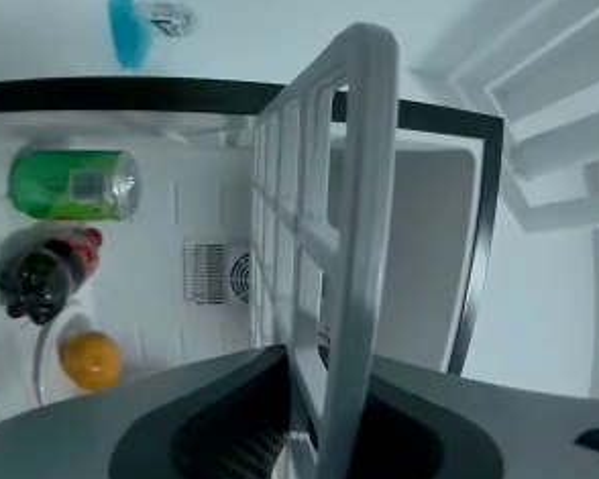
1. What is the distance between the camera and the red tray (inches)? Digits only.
no red tray in view
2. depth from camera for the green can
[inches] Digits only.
8
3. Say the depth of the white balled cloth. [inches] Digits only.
not visible
